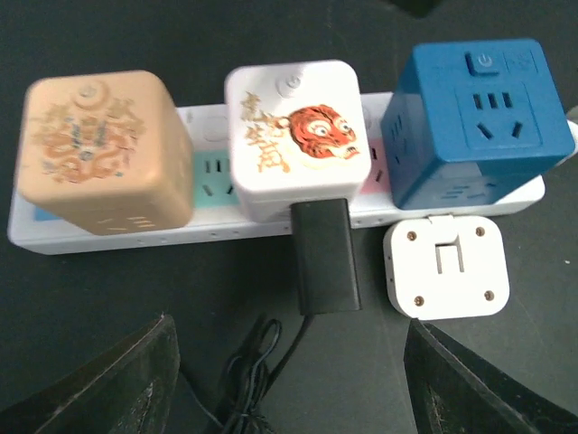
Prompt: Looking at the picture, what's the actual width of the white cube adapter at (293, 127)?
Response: ~5.5 cm

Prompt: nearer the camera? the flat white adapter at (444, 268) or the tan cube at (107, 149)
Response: the tan cube

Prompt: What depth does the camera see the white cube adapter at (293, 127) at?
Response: ~14.3 cm

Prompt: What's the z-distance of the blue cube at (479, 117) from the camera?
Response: ~14.6 cm

